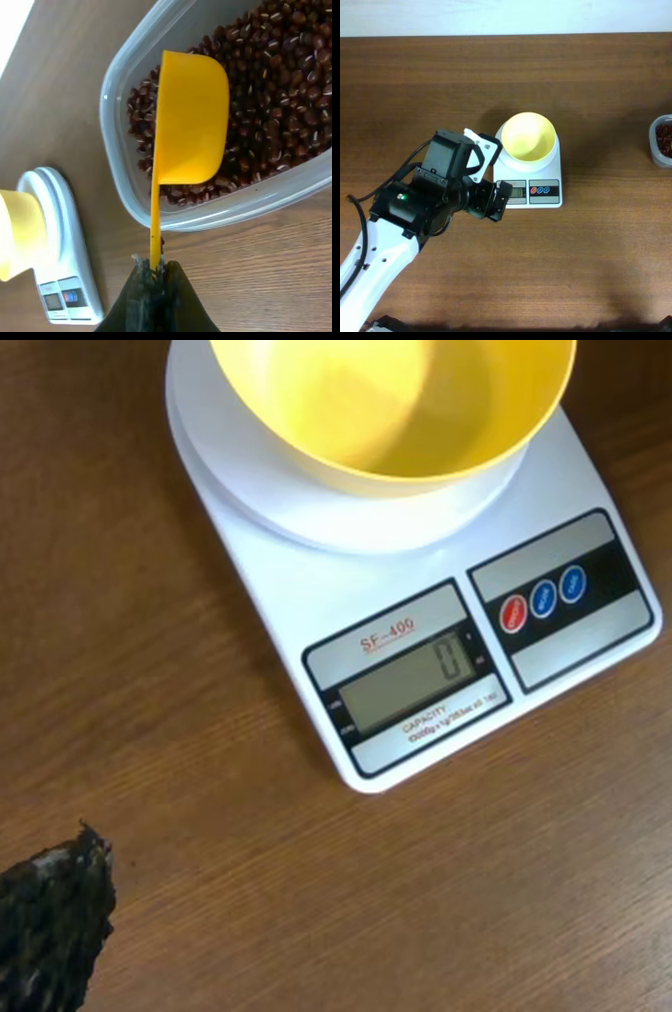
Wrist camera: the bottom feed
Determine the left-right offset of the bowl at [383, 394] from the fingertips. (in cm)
Left: 1.4 cm
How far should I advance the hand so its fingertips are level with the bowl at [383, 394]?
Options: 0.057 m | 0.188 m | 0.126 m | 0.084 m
0.188 m
